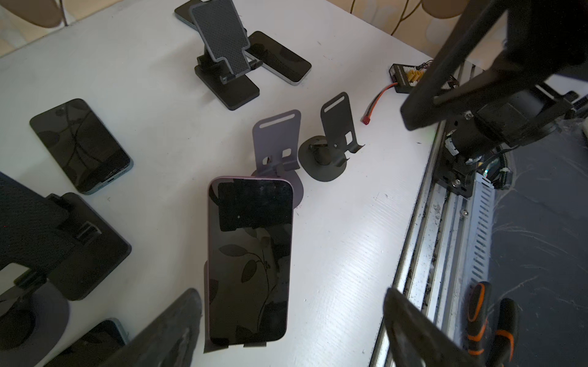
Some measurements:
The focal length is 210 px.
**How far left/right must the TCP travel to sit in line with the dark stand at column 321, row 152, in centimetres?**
right 4.8 centimetres

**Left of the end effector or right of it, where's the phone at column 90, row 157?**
left

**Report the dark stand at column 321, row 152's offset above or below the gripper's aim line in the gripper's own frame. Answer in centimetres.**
down 2.7 centimetres

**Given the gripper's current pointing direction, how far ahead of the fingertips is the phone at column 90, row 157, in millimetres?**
roughly 209 millimetres

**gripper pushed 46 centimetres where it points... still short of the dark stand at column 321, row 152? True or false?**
false

